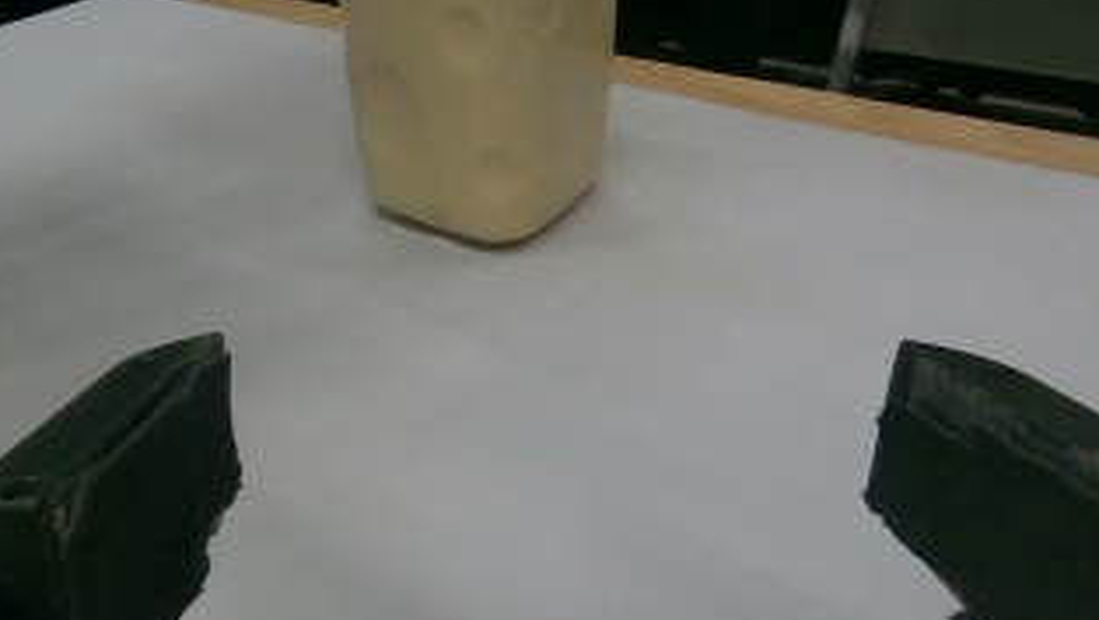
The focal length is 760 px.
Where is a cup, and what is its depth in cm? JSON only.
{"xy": [477, 75], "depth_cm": 24.8}
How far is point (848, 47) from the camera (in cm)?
148.7
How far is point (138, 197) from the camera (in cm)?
34.1
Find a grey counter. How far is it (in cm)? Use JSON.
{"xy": [523, 408], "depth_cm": 22.9}
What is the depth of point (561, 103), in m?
0.271
